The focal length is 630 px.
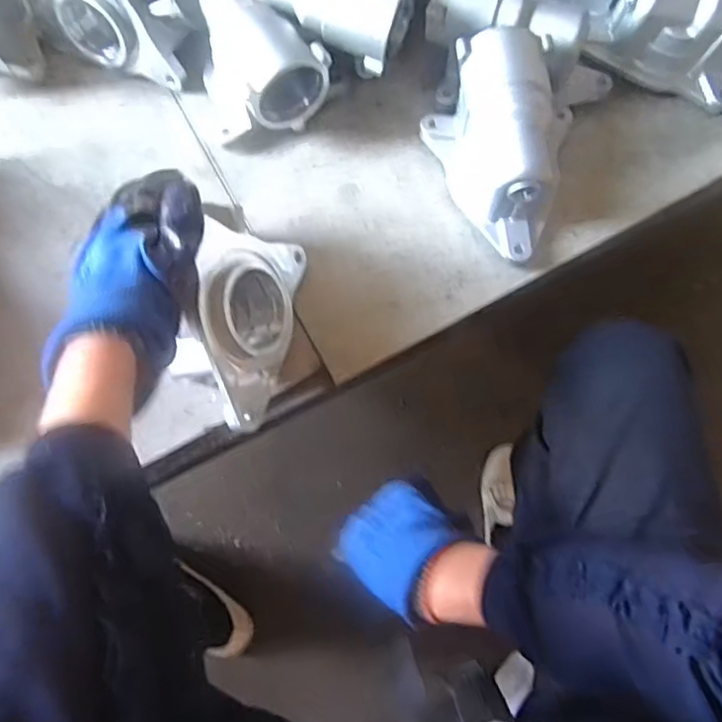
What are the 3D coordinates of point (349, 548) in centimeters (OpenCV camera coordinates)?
(-0.9, 14.6, 50.7)

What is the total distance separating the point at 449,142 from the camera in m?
0.56

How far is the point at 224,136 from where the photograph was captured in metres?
0.57

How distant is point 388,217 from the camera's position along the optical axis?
0.56 metres

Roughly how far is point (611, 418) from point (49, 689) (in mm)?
424

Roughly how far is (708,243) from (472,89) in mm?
741

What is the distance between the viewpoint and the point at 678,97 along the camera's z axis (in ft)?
1.89

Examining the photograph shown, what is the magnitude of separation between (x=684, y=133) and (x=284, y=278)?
1.318ft

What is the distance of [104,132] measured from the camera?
1.984ft

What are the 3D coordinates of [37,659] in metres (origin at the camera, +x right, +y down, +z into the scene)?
(-0.124, 0.113, 0.254)

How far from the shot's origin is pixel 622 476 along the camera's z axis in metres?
0.50

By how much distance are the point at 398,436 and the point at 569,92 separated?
20.86 inches

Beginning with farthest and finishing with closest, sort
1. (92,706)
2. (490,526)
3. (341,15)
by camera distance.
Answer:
(490,526), (341,15), (92,706)

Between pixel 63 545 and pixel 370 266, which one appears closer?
pixel 63 545

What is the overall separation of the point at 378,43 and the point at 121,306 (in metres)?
0.31

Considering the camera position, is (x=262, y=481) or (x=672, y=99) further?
(x=262, y=481)

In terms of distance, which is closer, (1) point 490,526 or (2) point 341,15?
(2) point 341,15

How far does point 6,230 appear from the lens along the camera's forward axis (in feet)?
1.86

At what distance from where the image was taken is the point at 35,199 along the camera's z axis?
579mm

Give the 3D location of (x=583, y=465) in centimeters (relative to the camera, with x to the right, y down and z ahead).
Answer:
(18.6, 8.6, 52.8)

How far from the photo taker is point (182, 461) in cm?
52.9

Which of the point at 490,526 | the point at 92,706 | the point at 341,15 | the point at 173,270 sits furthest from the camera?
the point at 490,526

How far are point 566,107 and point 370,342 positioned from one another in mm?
290
